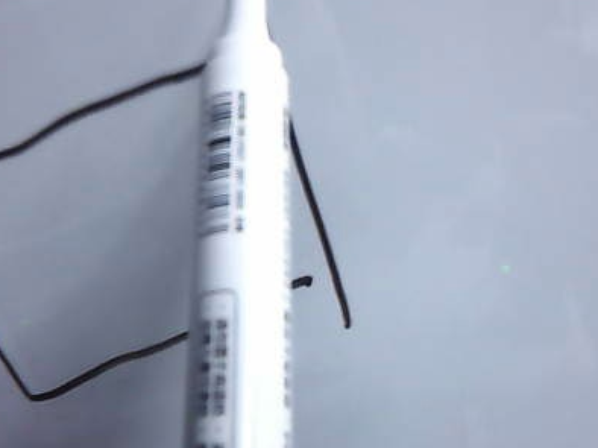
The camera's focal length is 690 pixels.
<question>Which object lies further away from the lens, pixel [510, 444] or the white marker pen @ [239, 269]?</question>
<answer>pixel [510, 444]</answer>
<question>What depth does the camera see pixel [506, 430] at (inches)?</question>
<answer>7.2 in</answer>
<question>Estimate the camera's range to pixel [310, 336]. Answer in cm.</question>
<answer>18.2 cm</answer>
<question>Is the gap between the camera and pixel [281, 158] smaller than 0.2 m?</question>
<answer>yes</answer>
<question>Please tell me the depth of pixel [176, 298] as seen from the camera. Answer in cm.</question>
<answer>18.2 cm</answer>
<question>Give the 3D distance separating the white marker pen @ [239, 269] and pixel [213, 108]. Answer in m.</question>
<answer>0.028 m</answer>
